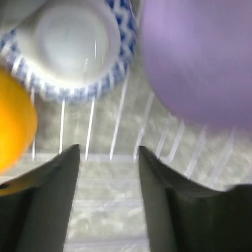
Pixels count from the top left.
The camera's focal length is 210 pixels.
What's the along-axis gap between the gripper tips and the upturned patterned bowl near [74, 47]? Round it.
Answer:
4 cm.
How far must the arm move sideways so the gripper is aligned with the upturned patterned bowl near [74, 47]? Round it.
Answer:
Left 2 cm.
